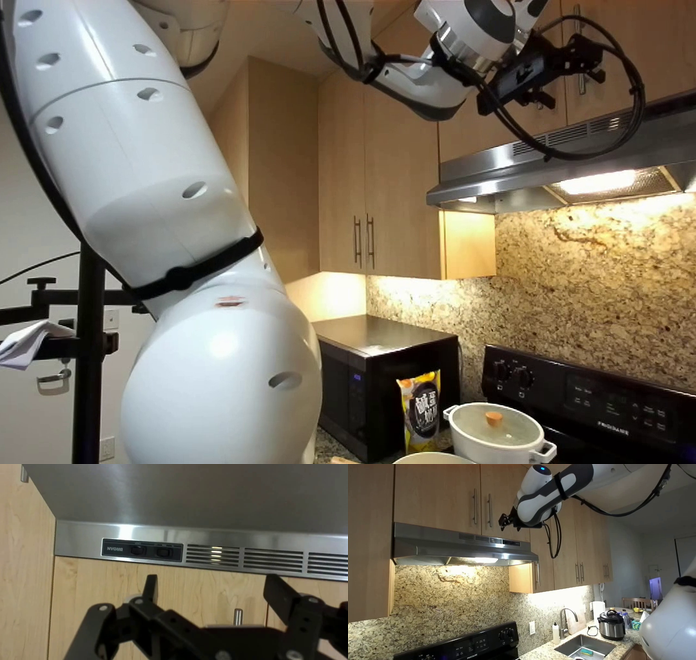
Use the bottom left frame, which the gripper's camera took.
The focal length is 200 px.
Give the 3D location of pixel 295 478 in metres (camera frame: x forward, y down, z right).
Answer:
(0.208, -0.087, 0.125)

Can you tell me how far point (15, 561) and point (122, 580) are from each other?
0.753 feet

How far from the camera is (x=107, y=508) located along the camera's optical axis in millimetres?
305

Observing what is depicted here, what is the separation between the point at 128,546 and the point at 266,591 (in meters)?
0.243

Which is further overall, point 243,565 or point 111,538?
point 111,538

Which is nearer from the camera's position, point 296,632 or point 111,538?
point 296,632

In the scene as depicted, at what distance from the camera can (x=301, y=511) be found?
0.249 m

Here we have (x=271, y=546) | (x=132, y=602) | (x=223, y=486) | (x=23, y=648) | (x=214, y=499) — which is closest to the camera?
(x=132, y=602)

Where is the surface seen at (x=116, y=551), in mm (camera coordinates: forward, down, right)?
(347, -19, -103)

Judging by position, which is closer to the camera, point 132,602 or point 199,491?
point 132,602

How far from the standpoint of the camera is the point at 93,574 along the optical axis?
1.175ft

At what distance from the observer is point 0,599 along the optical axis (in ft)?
1.309

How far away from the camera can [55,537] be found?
37.2 cm

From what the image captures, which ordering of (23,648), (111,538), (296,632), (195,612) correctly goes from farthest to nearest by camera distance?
(23,648), (111,538), (195,612), (296,632)

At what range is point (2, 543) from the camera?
1.315 ft

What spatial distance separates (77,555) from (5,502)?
0.653ft

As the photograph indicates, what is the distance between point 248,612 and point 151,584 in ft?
0.727

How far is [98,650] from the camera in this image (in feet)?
0.260

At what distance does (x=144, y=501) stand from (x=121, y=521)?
0.269 feet

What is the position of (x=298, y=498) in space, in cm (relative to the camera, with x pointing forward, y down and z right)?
(23.1, -7.4, 14.3)

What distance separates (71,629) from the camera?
0.367m

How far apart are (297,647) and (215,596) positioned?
0.245m

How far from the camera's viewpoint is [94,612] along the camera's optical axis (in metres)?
0.103
